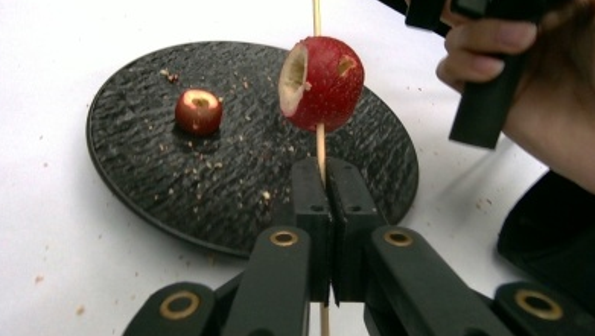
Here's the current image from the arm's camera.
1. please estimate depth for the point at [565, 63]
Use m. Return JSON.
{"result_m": 0.165}
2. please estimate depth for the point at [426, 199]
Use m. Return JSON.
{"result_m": 0.234}
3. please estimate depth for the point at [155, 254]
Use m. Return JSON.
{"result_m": 0.158}
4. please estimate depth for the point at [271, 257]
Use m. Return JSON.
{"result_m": 0.065}
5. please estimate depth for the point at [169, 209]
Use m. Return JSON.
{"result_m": 0.155}
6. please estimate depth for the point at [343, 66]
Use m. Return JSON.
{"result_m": 0.084}
